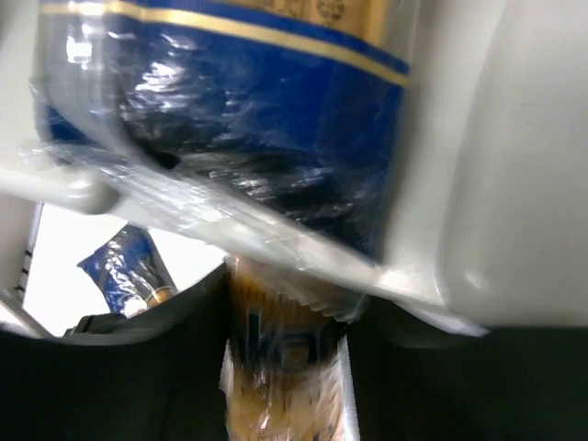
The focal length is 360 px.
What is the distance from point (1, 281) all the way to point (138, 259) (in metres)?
0.299

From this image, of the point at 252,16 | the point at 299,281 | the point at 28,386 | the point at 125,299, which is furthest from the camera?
the point at 125,299

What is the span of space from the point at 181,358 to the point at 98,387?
24 millimetres

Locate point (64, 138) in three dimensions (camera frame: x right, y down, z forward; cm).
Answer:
(-5.2, -1.7, 7.8)

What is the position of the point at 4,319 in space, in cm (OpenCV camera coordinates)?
(-42.2, 14.4, 50.5)

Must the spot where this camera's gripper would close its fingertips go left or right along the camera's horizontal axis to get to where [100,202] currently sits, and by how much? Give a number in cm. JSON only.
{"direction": "left", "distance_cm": 4.3}

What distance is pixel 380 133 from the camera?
0.074 metres

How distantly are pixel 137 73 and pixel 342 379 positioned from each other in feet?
0.319

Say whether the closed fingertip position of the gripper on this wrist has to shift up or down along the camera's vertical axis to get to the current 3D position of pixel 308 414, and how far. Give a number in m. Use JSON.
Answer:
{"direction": "down", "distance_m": 0.039}

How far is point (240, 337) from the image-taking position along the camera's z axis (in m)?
0.104

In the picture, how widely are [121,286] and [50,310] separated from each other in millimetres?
187

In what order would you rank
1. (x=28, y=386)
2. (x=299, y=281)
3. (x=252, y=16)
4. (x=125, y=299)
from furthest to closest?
(x=125, y=299)
(x=299, y=281)
(x=252, y=16)
(x=28, y=386)

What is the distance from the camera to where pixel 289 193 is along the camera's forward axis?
0.071 m

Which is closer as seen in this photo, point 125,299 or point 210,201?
point 210,201

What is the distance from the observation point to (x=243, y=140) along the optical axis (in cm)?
6.7

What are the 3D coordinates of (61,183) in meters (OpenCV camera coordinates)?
(-0.060, -0.009, 0.089)

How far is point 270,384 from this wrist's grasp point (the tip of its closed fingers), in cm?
5.5

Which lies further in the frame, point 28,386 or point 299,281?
point 299,281

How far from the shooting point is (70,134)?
77mm

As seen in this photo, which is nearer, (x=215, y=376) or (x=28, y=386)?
(x=28, y=386)

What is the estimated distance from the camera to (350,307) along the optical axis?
9.3 cm

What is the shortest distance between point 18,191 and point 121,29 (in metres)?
0.060

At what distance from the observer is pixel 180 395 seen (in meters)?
0.072

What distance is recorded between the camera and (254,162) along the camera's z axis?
6.9 cm

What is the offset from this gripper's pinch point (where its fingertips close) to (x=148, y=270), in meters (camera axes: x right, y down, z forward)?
(-0.152, 0.035, 0.218)

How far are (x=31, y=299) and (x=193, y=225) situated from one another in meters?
0.543

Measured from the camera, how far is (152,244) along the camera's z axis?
38.1cm
